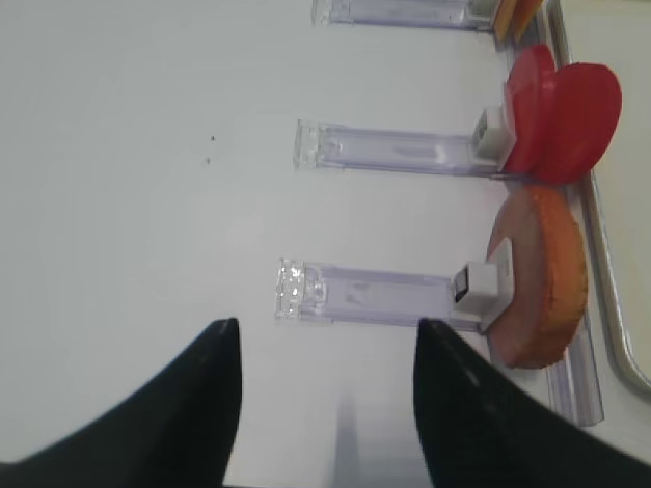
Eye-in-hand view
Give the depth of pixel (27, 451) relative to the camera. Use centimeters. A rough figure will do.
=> From the lens, pixel (27, 451) is about 28 cm away.
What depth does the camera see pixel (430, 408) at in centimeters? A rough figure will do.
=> The distance between the camera and pixel (430, 408) comes out to 11 cm.
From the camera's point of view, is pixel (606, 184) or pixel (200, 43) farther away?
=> Checking pixel (200, 43) against pixel (606, 184), the farther from the camera turns out to be pixel (200, 43).
